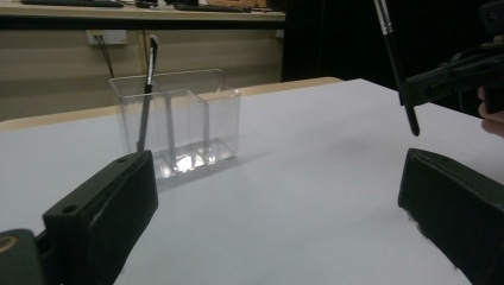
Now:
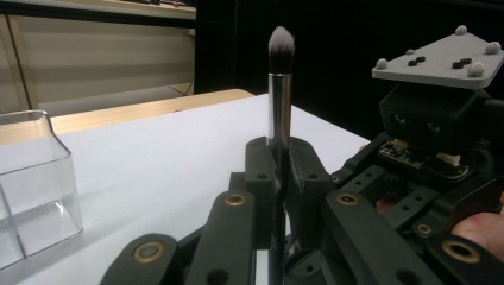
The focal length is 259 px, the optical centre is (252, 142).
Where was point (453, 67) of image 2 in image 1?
out of view
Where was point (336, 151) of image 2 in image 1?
[438, 123]
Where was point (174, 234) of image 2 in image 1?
[298, 164]
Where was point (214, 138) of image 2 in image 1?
[317, 109]
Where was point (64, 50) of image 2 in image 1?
[178, 57]
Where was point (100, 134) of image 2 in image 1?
hidden
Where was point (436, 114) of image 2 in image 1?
moved
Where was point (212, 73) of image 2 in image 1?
[298, 70]
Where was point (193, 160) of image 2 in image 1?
[303, 123]
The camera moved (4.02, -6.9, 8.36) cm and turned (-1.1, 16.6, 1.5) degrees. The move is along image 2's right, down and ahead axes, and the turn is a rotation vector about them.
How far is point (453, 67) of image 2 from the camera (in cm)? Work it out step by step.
Same point in image 1: out of view, so can't triangulate
Estimated depth: about 11.9 cm
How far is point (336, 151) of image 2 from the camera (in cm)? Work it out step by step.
Same point in image 1: (438, 123)
Lens distortion: small
Without the rotation = (438, 123) rotated by (1.1, -16.6, -1.5) degrees = (341, 118)
Parallax in y = 118 - 151 = -33 px
Pixels from centre = 118 - 142 = -24 px
Depth = (focal length * move down - pixels from centre * move ahead) / parallax = (259 * (-6.9) - (-24) * 8.36) / (-33) = (-1787.1 - (-200.64)) / (-33) = -1586.46 / (-33) = 48.1 cm
